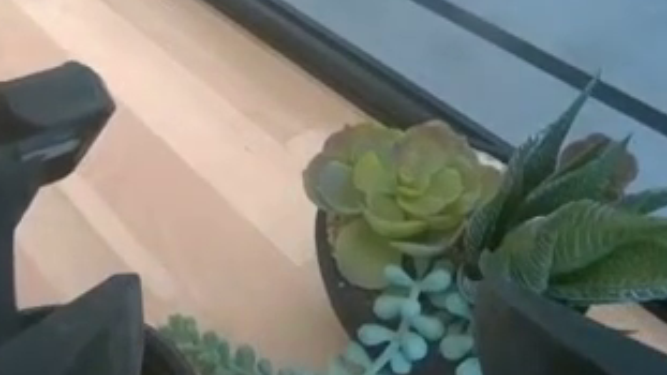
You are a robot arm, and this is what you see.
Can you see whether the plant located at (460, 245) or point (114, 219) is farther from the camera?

Point (114, 219)

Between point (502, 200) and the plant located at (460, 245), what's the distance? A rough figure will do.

~2 centimetres

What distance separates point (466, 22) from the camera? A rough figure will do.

~195 centimetres

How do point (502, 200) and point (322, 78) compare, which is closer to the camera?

Point (502, 200)

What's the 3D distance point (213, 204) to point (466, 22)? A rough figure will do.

~172 centimetres

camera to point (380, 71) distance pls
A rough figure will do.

~39 centimetres

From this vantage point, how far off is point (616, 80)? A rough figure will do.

~181 centimetres

